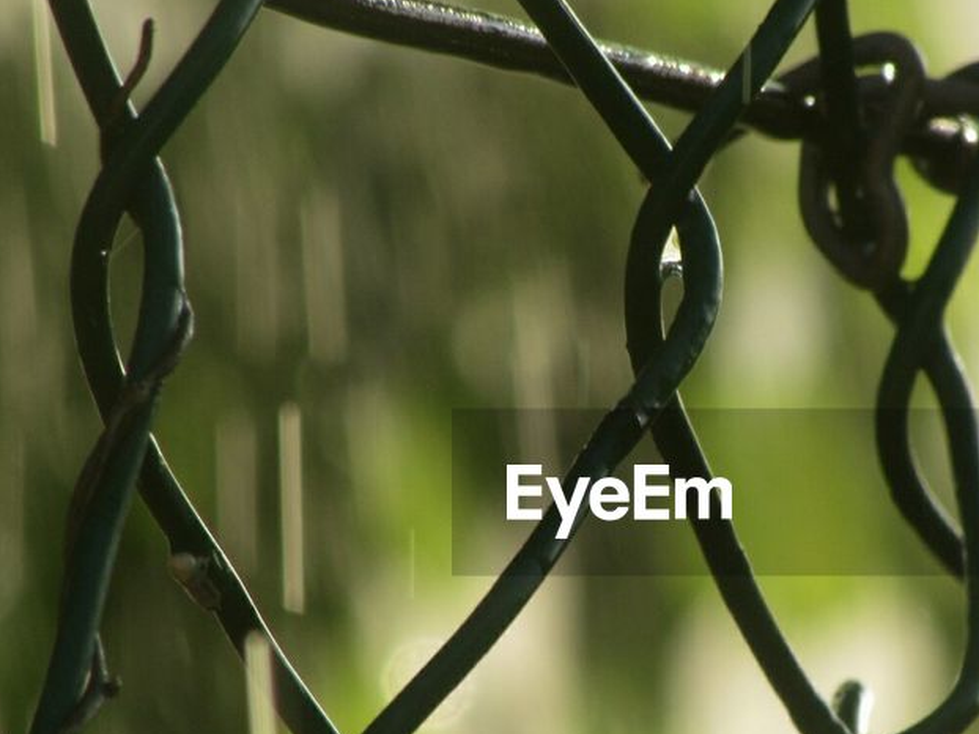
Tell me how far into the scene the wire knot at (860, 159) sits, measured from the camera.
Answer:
24 cm
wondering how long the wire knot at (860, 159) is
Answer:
2 cm
